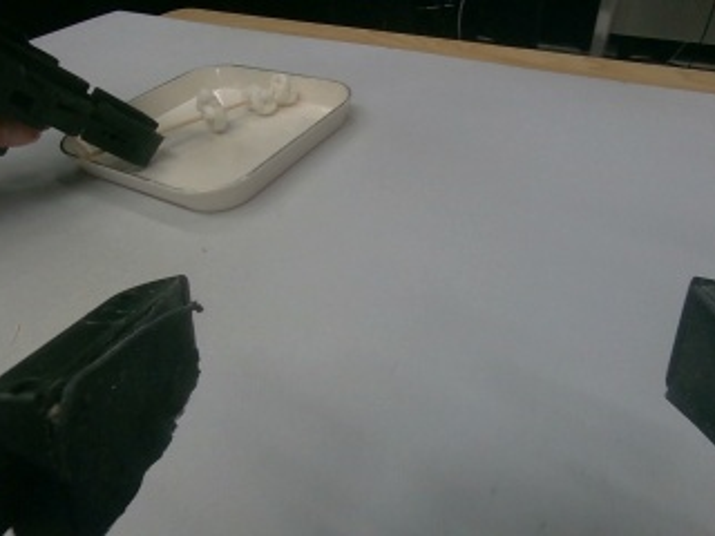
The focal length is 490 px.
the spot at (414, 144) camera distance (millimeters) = 310
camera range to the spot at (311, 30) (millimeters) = 563
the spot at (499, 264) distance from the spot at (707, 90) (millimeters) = 273
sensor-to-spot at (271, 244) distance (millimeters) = 249
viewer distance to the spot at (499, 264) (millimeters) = 223
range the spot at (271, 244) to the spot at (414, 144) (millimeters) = 121
